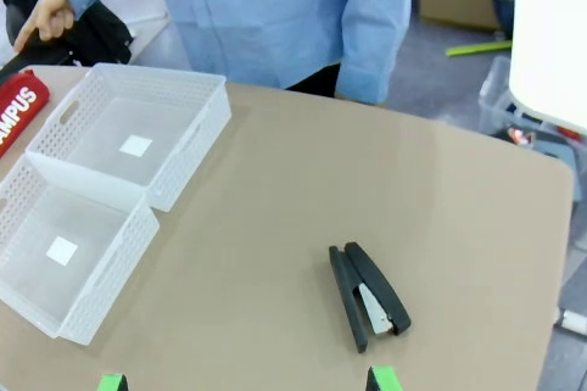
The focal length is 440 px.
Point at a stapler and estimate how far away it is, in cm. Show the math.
Location: (361, 280)
Opposite edges: (343, 300), (389, 285)
Span in pixels = sqrt((389 - 343)^2 + (300 - 285)^2) = 48 px
Real span ≈ 5.3 cm
Distance from the camera = focal length * real span / span in pixels = 440 * 5.3 / 48 = 48.6 cm
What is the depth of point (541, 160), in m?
0.490
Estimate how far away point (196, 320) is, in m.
0.525
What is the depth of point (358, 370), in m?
0.447
